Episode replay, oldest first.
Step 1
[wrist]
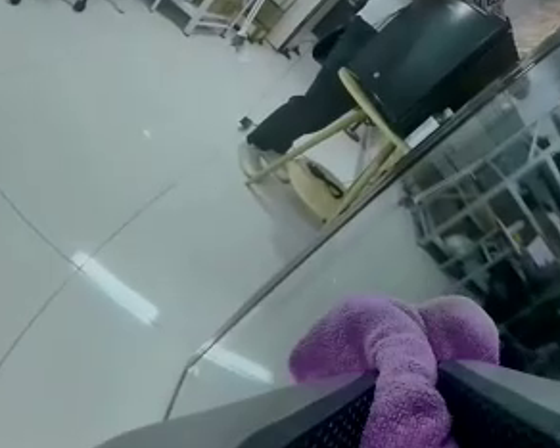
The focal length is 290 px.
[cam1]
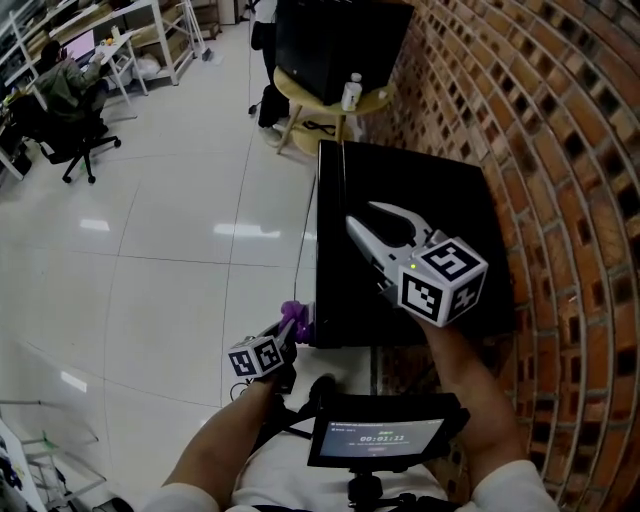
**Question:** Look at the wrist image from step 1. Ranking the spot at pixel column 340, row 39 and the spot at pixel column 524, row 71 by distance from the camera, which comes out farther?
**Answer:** The spot at pixel column 340, row 39

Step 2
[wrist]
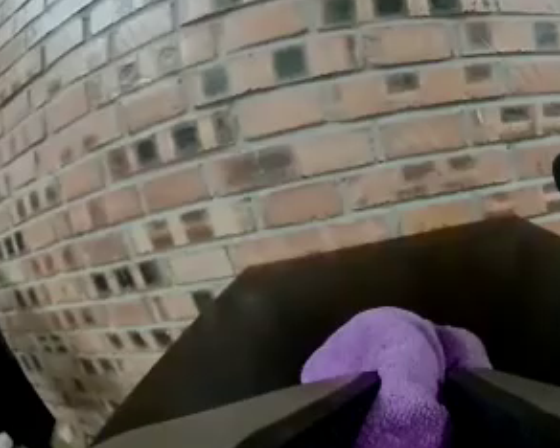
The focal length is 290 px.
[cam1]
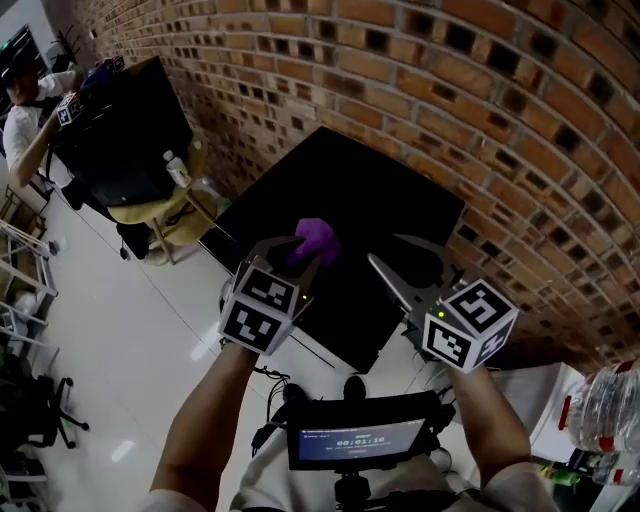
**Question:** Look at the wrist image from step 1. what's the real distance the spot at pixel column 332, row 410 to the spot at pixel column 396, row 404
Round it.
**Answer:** 2 cm

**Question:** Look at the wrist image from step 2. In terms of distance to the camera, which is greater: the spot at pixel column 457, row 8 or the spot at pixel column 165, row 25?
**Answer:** The spot at pixel column 165, row 25

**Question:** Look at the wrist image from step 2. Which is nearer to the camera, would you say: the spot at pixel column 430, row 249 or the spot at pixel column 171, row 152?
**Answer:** The spot at pixel column 430, row 249

